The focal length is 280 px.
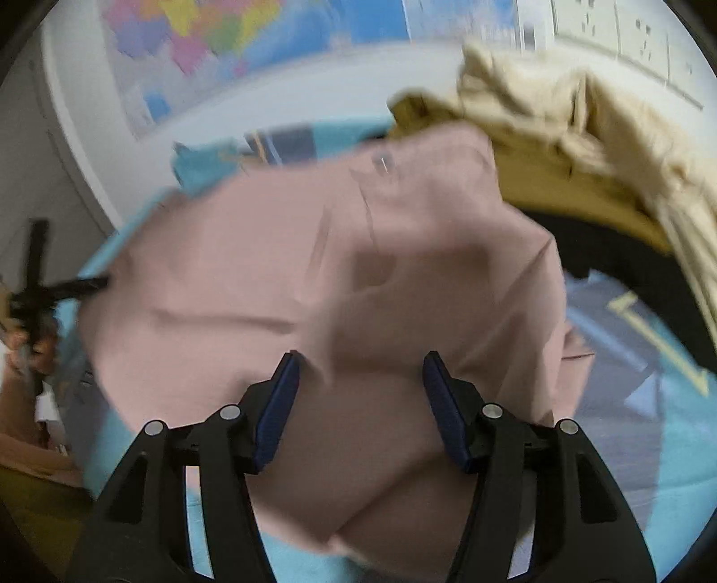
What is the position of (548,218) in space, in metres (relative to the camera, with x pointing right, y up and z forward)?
(0.160, 0.062, 0.188)

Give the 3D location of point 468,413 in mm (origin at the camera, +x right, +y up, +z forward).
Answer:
(34, -39, 76)

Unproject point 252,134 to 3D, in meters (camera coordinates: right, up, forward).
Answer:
(-0.216, 0.314, 0.458)

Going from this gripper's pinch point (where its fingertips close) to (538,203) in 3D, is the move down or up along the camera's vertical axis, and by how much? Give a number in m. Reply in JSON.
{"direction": "up", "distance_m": 0.110}

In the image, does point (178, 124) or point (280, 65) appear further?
point (178, 124)

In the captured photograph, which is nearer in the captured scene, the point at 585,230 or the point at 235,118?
the point at 585,230

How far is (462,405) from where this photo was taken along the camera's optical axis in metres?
0.080

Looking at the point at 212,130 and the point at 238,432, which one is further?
the point at 212,130

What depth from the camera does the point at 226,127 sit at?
46.4 cm

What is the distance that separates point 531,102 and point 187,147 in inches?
29.21

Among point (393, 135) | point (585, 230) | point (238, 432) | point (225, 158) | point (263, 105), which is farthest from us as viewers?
point (225, 158)

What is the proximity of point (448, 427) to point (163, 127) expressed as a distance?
86.4cm

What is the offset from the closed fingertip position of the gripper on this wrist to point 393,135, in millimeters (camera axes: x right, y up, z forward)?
(42, 239, 185)

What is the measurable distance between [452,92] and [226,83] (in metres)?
0.419

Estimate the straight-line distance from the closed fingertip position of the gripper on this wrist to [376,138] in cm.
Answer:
36.2

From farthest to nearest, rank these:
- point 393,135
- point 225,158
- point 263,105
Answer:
1. point 225,158
2. point 263,105
3. point 393,135

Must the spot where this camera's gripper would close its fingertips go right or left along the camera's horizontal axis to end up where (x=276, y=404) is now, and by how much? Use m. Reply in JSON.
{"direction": "left", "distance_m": 0.030}

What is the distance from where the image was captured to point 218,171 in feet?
1.692

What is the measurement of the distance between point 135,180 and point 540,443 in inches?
50.94

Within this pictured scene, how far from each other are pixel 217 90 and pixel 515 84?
20.87 inches

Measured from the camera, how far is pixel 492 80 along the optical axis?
200mm

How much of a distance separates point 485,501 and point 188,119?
0.765 metres

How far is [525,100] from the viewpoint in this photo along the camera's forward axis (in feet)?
0.595

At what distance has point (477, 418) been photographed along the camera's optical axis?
0.073m

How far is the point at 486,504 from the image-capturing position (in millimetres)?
43

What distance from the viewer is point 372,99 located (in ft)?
1.119

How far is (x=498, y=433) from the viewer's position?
0.065 meters
